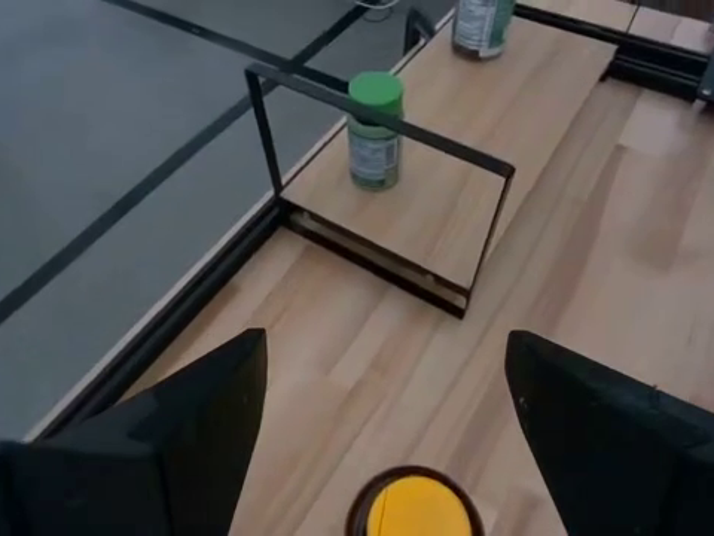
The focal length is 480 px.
[request] Give an estimate of the distance between the spot at (73, 185) and the cap at pixel (417, 503). Give it in centimeters. Reply in plain English.
[reply] The Euclidean distance from the spot at (73, 185) to the cap at pixel (417, 503) measures 205.2 cm.
[request] How far is the spot at (472, 168) located from the spot at (701, 386) in centimeters? Reply in plain English.
[reply] The actual distance between the spot at (472, 168) and the spot at (701, 386) is close to 26.4 cm.
[request] Looking at this photo, what's the depth of the cap at pixel (417, 503) in centimeters? Reply in plain English.
[reply] Along the camera's viewing axis, the cap at pixel (417, 503) is 21.9 cm out.
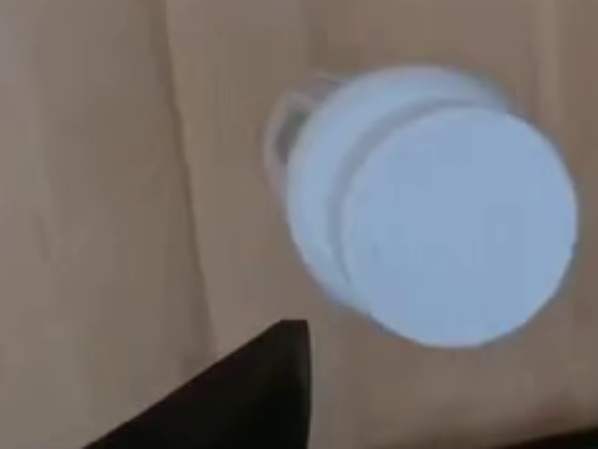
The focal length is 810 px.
[request] Give an estimate of the distance between the cap at pixel (445, 229) and the spot at (246, 160). Give it in centimeters. Reply in plain English.
[reply] The Euclidean distance from the cap at pixel (445, 229) to the spot at (246, 160) measures 13.7 cm.
[request] How far is the spot at (35, 284) located from the spot at (554, 35) in centimeters? Reply in plain English.
[reply] The actual distance between the spot at (35, 284) and the spot at (554, 35) is close to 20.6 cm.
[request] Looking at this photo, what's the depth of the cap at pixel (445, 229) in centimeters? Reply in plain English.
[reply] Along the camera's viewing axis, the cap at pixel (445, 229) is 16.2 cm out.
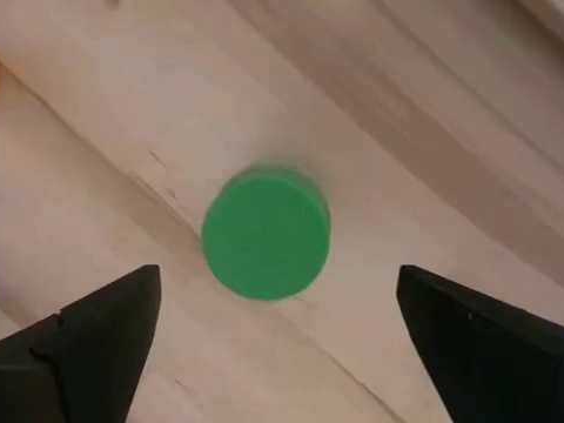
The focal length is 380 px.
[request] Give an estimate of the distance between the green-capped bottle at pixel (266, 233) and the spot at (562, 34). Give it in centimeters. Reply in plain English.
[reply] The Euclidean distance from the green-capped bottle at pixel (266, 233) to the spot at (562, 34) measures 15.6 cm.
[request] How far is the spot at (323, 210) located from the spot at (469, 382) in centimeters? Reply in plain English.
[reply] The actual distance between the spot at (323, 210) and the spot at (469, 382) is close to 6.6 cm.
[request] Looking at this photo, what's the depth of the green-capped bottle at pixel (266, 233) in centimeters? Reply in plain English.
[reply] Along the camera's viewing axis, the green-capped bottle at pixel (266, 233) is 12.9 cm out.
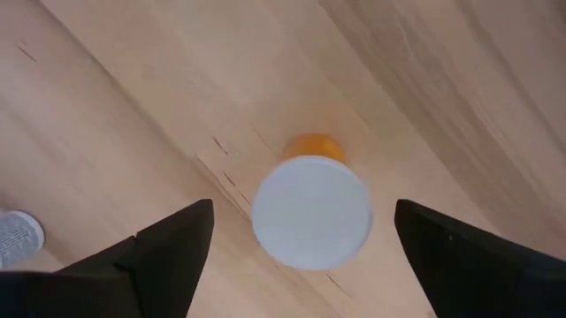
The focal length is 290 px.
[request] Give an estimate of the distance between the spot at (73, 140) and the small amber bottle at pixel (311, 209). Give it in centimeters. Reply in plain English.
[reply] The Euclidean distance from the spot at (73, 140) to the small amber bottle at pixel (311, 209) measures 17.0 cm.
[request] How far is the white bottle at pixel (18, 238) located from the spot at (455, 174) in centimeters? Reply in plain English.
[reply] The actual distance between the white bottle at pixel (18, 238) and the spot at (455, 174) is close to 28.1 cm.
[request] Looking at this photo, what's the depth of the small amber bottle at pixel (311, 209) in centimeters? Reply in plain English.
[reply] Along the camera's viewing axis, the small amber bottle at pixel (311, 209) is 10.2 cm out.
